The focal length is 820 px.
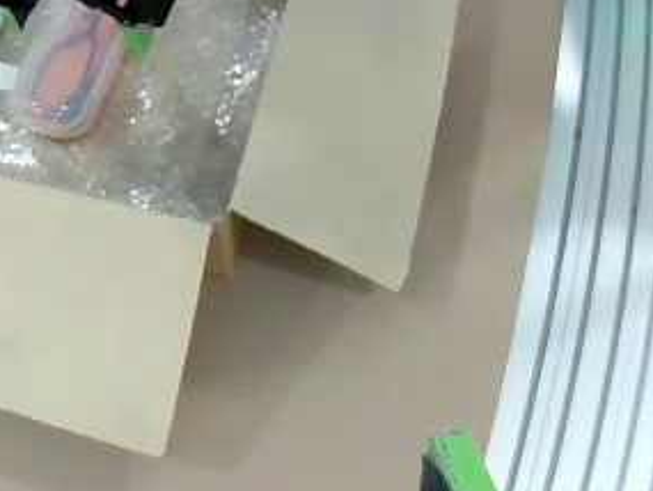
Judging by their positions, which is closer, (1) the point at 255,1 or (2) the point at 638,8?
(1) the point at 255,1

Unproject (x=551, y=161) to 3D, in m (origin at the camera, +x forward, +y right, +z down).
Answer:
(0.715, 0.200, -0.073)

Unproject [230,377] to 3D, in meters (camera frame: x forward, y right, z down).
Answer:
(0.496, -0.058, 0.080)

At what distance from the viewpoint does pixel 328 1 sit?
46.8 centimetres

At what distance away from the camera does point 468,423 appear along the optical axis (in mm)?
493

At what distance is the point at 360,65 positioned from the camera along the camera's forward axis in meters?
0.47

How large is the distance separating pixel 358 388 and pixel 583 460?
0.811 ft

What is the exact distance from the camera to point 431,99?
50.7 cm

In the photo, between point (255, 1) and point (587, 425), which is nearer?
point (255, 1)

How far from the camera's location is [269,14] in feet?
1.86

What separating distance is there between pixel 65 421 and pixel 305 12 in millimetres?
266

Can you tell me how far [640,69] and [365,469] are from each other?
49.0 cm

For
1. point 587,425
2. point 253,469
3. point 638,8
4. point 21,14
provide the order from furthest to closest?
1. point 638,8
2. point 587,425
3. point 253,469
4. point 21,14

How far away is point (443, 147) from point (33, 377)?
301 mm

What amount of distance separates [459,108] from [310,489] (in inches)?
10.63

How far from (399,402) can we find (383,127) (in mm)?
164

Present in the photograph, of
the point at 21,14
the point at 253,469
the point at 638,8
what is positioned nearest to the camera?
the point at 21,14

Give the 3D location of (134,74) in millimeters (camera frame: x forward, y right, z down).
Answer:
(548, -130, -118)

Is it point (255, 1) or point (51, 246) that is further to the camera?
point (255, 1)

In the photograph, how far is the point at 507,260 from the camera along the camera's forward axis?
52.6 centimetres

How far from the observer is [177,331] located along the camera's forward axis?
16.70 inches

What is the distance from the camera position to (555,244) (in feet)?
2.27

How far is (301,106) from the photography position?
1.454ft
